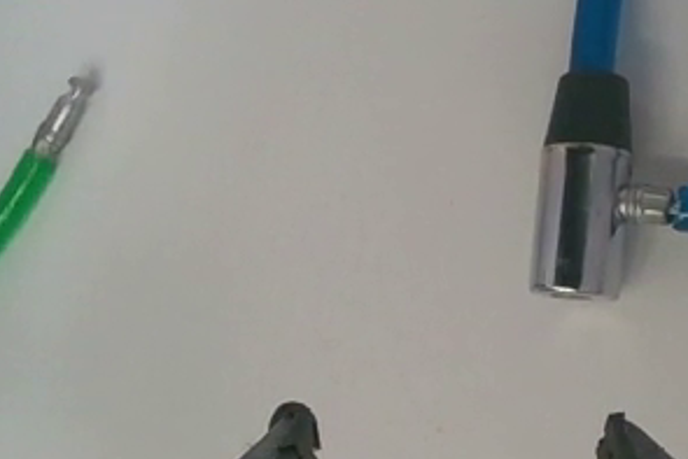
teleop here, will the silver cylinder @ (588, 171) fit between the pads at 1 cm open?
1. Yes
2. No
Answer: 2
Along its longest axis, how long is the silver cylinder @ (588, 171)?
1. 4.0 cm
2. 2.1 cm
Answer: 1
